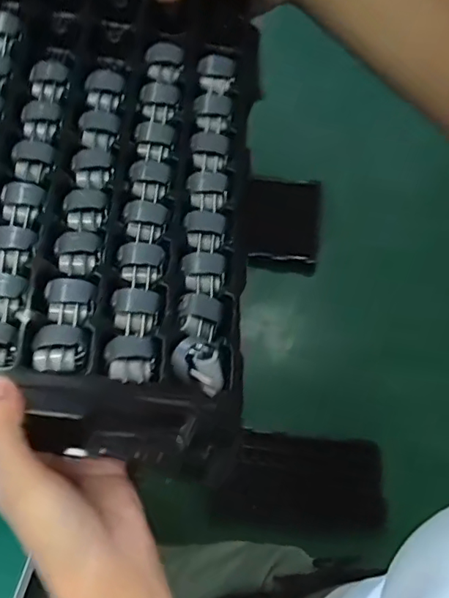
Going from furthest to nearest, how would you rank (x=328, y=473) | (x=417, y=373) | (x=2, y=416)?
(x=417, y=373) > (x=328, y=473) > (x=2, y=416)

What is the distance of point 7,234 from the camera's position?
11.83 inches

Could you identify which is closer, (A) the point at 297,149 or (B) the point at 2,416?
(B) the point at 2,416

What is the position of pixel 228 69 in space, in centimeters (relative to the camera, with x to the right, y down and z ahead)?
(0.1, -16.0, 40.3)

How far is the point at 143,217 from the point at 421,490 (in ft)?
3.59

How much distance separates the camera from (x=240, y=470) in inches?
45.38

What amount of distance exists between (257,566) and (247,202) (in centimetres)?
138.6

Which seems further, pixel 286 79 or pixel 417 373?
pixel 417 373

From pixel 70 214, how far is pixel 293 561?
41.9 cm

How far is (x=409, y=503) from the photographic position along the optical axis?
3.825 feet

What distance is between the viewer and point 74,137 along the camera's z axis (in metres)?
0.35

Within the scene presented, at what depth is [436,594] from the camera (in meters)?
0.27

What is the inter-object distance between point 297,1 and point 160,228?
24.0 centimetres

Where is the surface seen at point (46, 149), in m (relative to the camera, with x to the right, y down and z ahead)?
(-0.112, -0.092, 0.337)

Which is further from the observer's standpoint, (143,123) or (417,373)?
(417,373)

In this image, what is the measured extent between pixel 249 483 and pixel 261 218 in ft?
3.18

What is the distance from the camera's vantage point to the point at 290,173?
68.53 inches

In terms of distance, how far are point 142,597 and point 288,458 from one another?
974 mm

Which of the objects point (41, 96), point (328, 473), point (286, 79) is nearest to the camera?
point (41, 96)

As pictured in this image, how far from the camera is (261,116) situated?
1485 mm

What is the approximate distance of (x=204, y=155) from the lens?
373 mm

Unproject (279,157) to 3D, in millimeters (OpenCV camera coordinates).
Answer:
(153, -407, 1655)

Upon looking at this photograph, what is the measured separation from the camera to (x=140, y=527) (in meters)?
0.26
